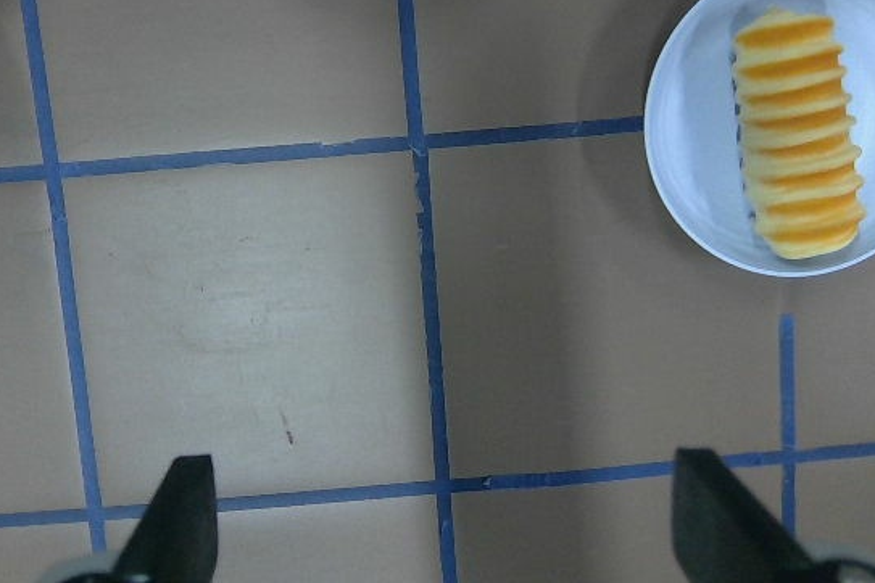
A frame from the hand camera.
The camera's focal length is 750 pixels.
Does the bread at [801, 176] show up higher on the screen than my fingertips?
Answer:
Yes.
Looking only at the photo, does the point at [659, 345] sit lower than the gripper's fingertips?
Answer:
No.
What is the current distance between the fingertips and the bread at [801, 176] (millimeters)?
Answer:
384 mm.
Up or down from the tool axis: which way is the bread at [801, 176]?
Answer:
Up.
